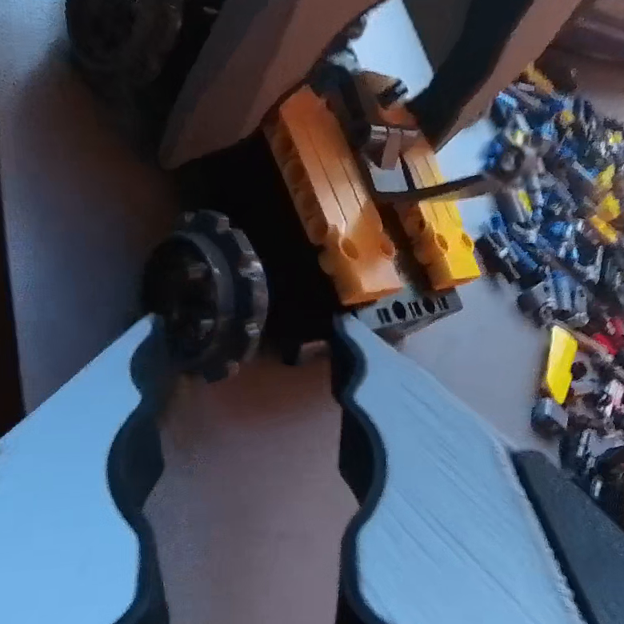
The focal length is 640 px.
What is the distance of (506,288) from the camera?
0.285m

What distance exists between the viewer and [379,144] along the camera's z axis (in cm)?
19.0

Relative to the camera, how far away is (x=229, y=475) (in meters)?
0.162

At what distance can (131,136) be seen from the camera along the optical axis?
0.187m

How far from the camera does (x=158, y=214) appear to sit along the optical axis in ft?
0.595

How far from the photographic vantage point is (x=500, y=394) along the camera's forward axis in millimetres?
253
